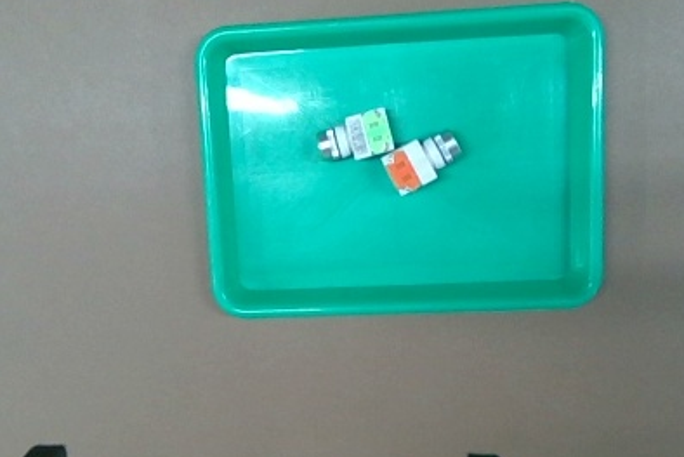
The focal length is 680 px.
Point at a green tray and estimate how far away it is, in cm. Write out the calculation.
Location: (313, 235)
Opposite edges: (205, 178), (602, 153)
Size in the image = sqrt((602 - 205)^2 + (178 - 153)^2) = 398 px
Physical size: about 33.7 cm
Depth = focal length * physical size / size in the image = 680 * 33.7 / 398 = 57.6 cm
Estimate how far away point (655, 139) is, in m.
0.572
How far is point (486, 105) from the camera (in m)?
0.577
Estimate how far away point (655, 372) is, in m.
0.603
